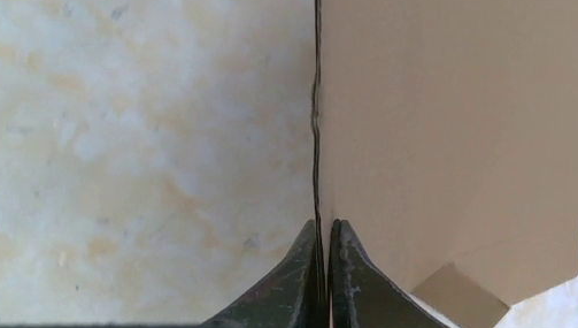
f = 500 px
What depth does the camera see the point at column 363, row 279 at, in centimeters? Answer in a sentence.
It's 9.7 cm away.
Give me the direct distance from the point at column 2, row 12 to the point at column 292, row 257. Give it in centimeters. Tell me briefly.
Estimated: 23.2 cm.
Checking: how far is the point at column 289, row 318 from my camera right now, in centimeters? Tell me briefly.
Looks like 7.8 cm.
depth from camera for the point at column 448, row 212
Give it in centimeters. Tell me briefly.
Maybe 35.7 cm.
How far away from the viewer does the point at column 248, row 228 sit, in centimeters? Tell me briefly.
Approximately 31.6 cm.
